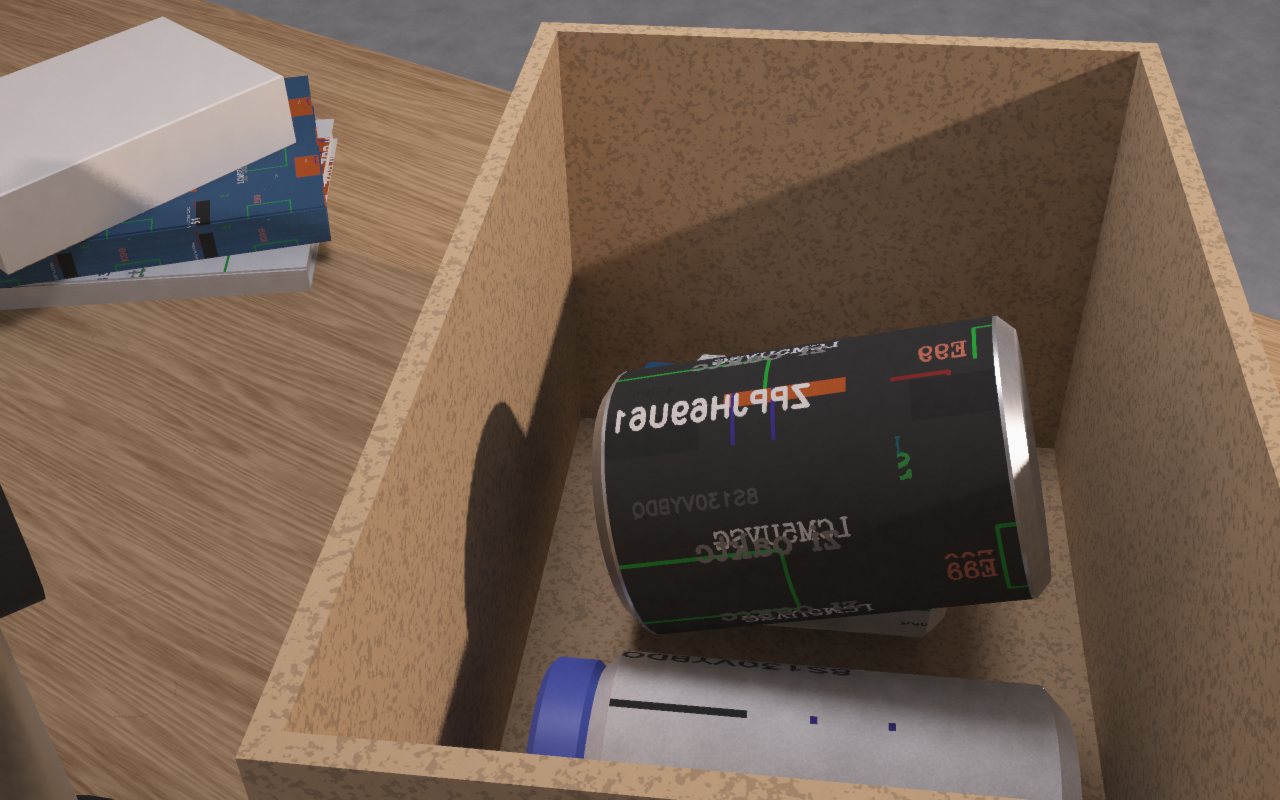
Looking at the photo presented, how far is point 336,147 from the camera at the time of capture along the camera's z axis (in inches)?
29.99

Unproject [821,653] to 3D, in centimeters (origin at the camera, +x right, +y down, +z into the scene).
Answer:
(6.1, 8.5, 48.1)

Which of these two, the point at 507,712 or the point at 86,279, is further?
the point at 86,279

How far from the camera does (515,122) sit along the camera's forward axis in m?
0.42

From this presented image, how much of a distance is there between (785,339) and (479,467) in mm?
180

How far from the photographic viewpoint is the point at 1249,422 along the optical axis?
319mm

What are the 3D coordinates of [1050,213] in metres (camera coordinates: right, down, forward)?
(0.142, -0.064, 0.493)

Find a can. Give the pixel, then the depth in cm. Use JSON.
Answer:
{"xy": [823, 481], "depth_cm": 35.0}

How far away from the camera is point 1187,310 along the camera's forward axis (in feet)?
1.24

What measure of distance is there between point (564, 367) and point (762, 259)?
8.3 cm

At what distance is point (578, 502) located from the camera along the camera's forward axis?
0.54 m

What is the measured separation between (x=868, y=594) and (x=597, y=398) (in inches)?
8.99

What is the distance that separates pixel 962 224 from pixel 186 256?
356mm

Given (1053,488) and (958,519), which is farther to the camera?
(1053,488)

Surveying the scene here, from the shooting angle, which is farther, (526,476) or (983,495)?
(526,476)

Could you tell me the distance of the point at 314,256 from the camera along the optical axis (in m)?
0.68

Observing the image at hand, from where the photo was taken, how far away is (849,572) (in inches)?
14.02

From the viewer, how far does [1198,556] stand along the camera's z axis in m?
0.35
